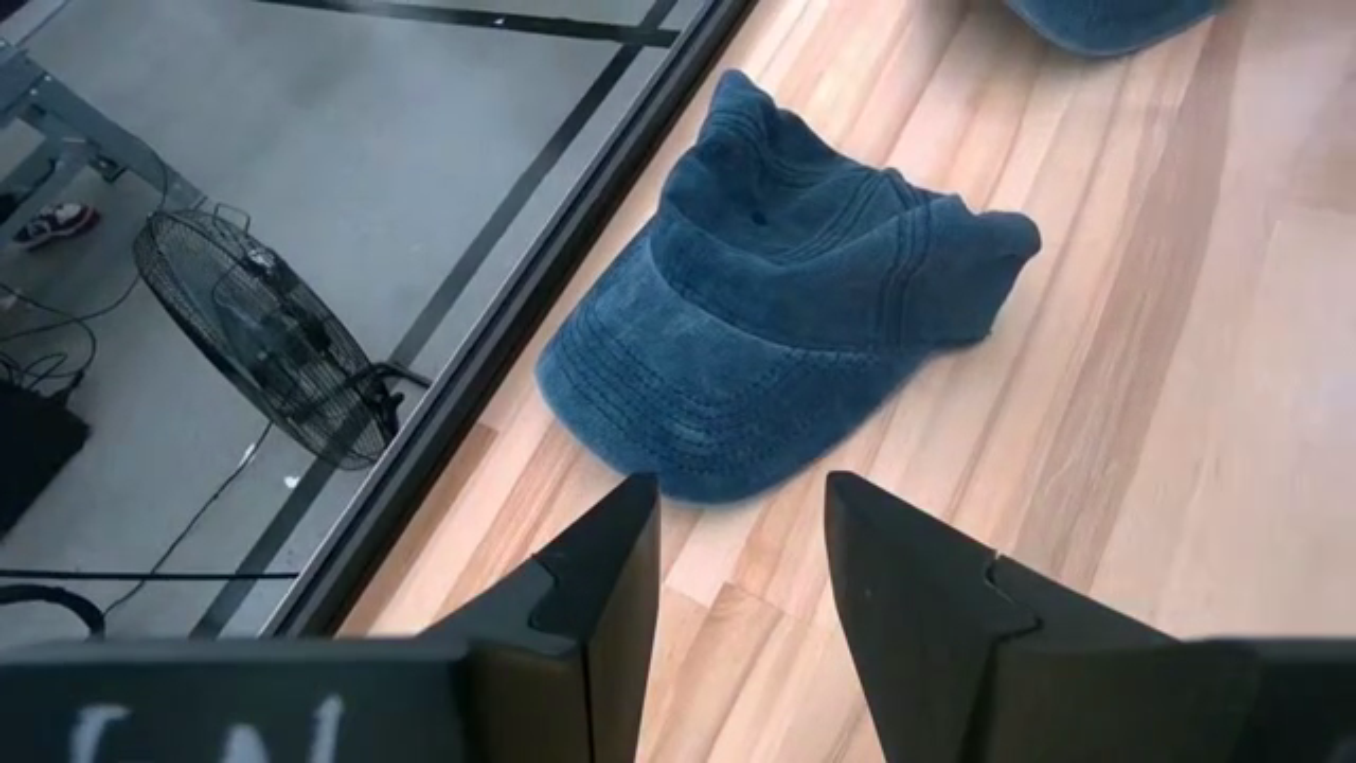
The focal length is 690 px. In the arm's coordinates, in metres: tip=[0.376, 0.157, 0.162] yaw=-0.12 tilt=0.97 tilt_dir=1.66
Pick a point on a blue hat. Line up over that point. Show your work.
Blue hat: pixel (784, 291)
Going straight down, the gripper lands at: (852, 693)
Gap right in the image: about -0.003 m
Gap up in the image: about 0.141 m
Image right, in the arm's axes = (cos(yaw), sin(yaw)) = (cos(-0.12), sin(-0.12)) = (0.993, -0.120)
Image up, in the arm's axes = (-sin(yaw), cos(yaw)) = (0.120, 0.993)
Move = gap right * image right + gap up * image up = -0.003 * (0.993, -0.120) + 0.141 * (0.120, 0.993) = (0.014, 0.140) m
New position = tip + move = (0.376, 0.157) + (0.014, 0.140) = (0.390, 0.297) m
Length of the move = sqrt(0.014^2 + 0.140^2) = 0.141 m
Already lined up (within 0.02 m)? 0.141 >= 0.02, so no
